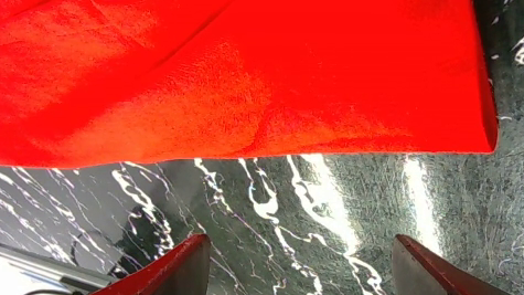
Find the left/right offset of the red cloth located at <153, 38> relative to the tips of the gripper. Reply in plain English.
Taken left-right from the claw, the red cloth located at <153, 38> is located 6.0 cm to the left.
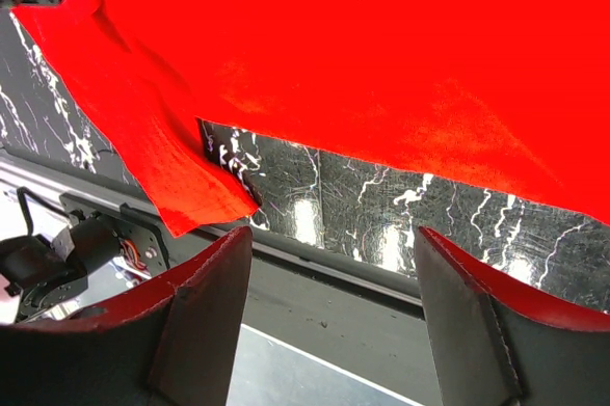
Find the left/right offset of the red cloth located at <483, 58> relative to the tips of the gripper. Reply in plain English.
Taken left-right from the claw, the red cloth located at <483, 58> is located 8.3 cm to the right.
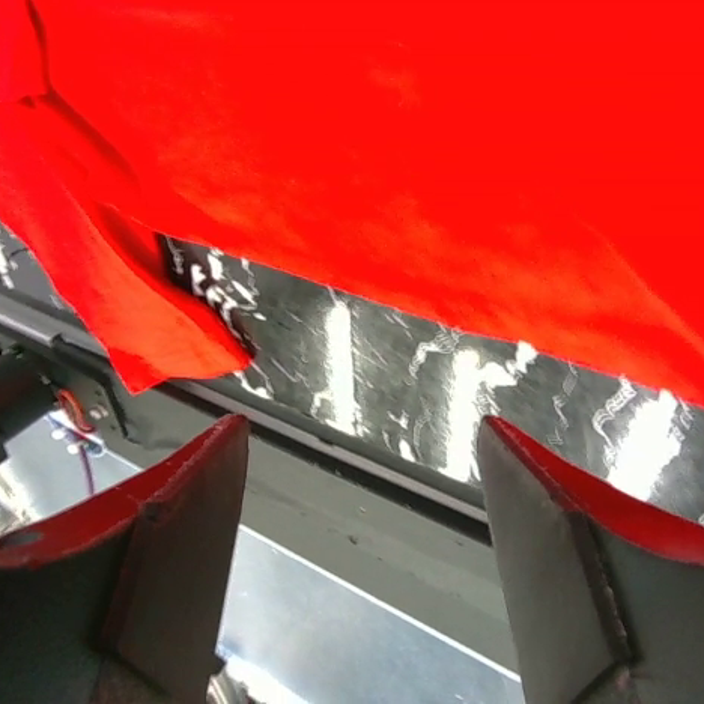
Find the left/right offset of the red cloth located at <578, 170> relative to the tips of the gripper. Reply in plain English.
Taken left-right from the claw, the red cloth located at <578, 170> is located 6.9 cm to the right.
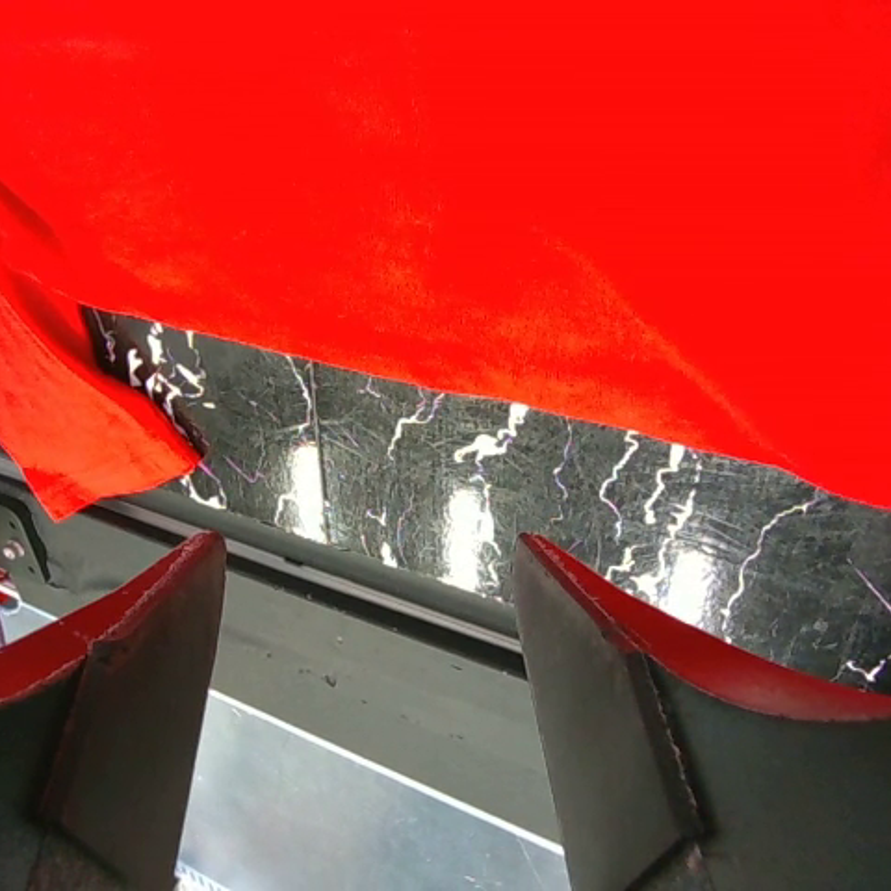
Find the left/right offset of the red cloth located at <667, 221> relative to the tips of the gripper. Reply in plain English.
Taken left-right from the claw, the red cloth located at <667, 221> is located 8.3 cm to the right.
